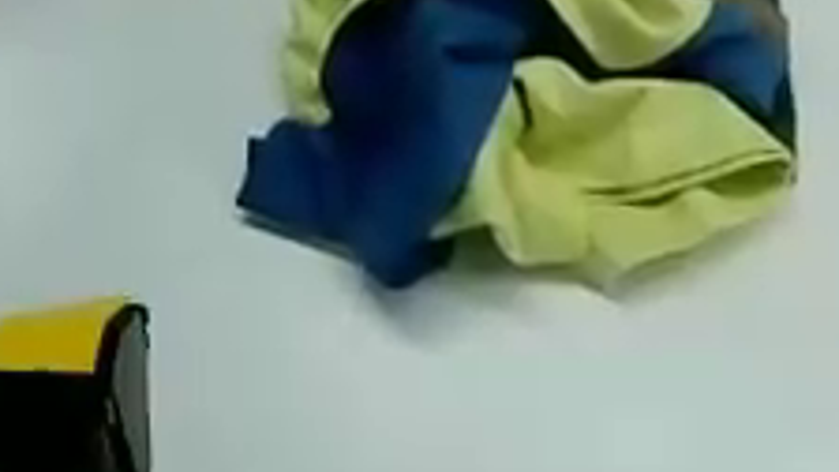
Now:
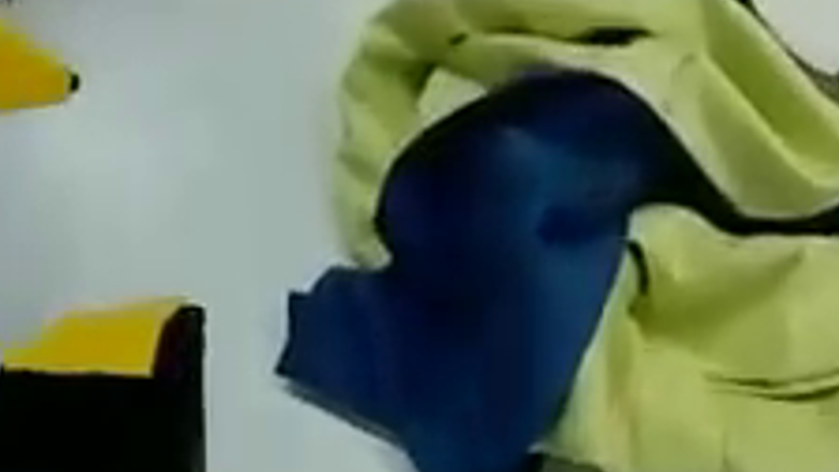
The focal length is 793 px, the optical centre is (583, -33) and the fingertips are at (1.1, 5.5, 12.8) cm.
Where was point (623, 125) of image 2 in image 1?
out of view
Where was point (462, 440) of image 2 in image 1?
[386, 231]
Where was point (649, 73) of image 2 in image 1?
out of view
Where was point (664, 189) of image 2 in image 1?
[543, 44]
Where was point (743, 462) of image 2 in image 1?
[602, 240]
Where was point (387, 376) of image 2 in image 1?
[327, 196]
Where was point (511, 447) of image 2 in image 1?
[424, 230]
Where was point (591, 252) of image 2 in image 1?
[484, 73]
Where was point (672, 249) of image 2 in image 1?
[548, 88]
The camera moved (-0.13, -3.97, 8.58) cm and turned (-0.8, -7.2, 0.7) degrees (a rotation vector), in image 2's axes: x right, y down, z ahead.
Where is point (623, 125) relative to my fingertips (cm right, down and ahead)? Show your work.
Match in image 1: out of view, so can't triangulate
Depth by eye ~ 22.2 cm
Right of the camera = (x - centre x) * depth / focal length = (623 - 583) * 22.2 / 793 = 1.1 cm
Down from the camera = (y - centre y) * depth / focal length = (125 - (-33)) * 22.2 / 793 = 4.4 cm
Offset = (right, down, depth) - fingertips = (1.1, 4.4, 22.2) - (1.1, 5.5, 12.8) = (0.0, -1.1, 9.4) cm
If I closed now, would that point be between the fingertips? no
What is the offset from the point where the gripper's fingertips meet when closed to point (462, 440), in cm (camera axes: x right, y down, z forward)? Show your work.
Match in image 1: (386, 231)
Lens distortion: too large to triangulate
Depth by eye ~ 17.4 cm
Right of the camera ~ -3.1 cm
Down from the camera ~ 12.0 cm
Offset = (right, down, depth) - fingertips = (-3.1, 12.0, 17.4) - (1.1, 5.5, 12.8) = (-4.2, 6.5, 4.6) cm
If I closed now, would that point be between the fingertips? no
